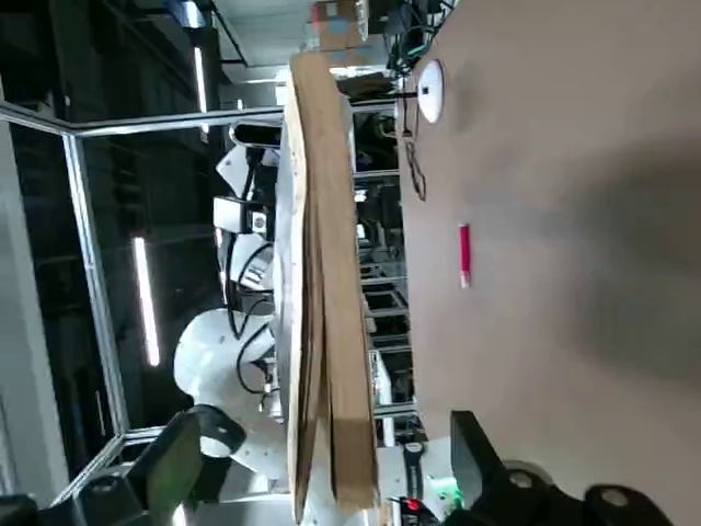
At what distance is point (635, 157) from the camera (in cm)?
37.5

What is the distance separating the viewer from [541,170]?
0.545 metres

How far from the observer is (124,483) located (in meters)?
0.105

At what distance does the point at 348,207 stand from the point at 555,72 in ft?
1.541

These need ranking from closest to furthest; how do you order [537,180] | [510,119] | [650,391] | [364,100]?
[650,391] → [537,180] → [510,119] → [364,100]

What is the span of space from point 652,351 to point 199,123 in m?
1.395

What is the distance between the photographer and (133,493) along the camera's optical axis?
0.104 m

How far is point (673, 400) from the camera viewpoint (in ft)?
1.169

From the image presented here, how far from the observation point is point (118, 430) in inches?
62.04

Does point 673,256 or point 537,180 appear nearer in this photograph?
point 673,256

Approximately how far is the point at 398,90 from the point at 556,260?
1156mm

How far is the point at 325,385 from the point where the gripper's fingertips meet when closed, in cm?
2.0

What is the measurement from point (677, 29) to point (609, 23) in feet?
0.282

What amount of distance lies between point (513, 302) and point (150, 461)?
639 mm

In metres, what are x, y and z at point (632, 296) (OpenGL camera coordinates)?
(0.263, -0.030, -0.395)

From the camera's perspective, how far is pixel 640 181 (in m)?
0.373

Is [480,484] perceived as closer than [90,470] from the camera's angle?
Yes

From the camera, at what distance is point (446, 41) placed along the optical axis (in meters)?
0.892

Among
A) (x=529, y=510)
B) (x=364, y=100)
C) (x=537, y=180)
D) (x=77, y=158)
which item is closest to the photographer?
(x=529, y=510)

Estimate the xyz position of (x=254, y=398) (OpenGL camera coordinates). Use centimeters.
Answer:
(-18.4, -25.3, -80.1)

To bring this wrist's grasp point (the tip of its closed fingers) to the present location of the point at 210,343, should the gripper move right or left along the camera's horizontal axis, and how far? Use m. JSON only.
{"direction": "left", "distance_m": 0.237}

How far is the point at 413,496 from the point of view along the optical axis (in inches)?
36.43

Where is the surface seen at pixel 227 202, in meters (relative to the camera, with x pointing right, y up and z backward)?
(-0.134, 0.067, -0.454)

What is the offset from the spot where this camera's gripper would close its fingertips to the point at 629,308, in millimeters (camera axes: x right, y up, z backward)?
(273, 13, -245)

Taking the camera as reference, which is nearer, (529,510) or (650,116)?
(529,510)

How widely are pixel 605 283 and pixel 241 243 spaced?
0.421 meters

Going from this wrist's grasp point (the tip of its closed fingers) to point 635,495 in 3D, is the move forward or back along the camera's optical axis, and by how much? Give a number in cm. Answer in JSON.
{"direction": "back", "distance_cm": 6.9}
